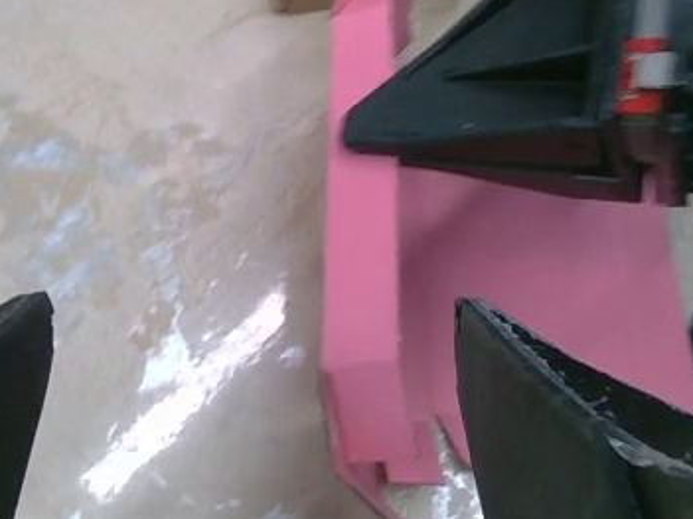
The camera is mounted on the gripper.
1. Could you check which is nearer to the camera, point (253, 419) or point (417, 50)? Use a full sentence.
Measured from the camera, the closer of point (253, 419) and point (417, 50) is point (253, 419).
2. What's the depth of point (490, 24) in this frame? No need to be exact. Use a full sentence.
From where the picture was taken, point (490, 24) is about 9 inches away.
3. Need depth of point (133, 474) from the camera. No need to be exact. Use a full sentence.
By my estimate, point (133, 474) is 11 inches from the camera.
4. Is point (506, 387) further away from the camera than point (107, 377)?
nope
5. How far does the camera sit from point (401, 435)? No need to be exact. Use a full sentence.
Point (401, 435) is at a depth of 8 inches.
6. how far apart point (401, 435) and point (107, 377)
No need to be exact. Use a full sentence.
In the real scene, point (401, 435) and point (107, 377) are separated by 5 inches, point to point.
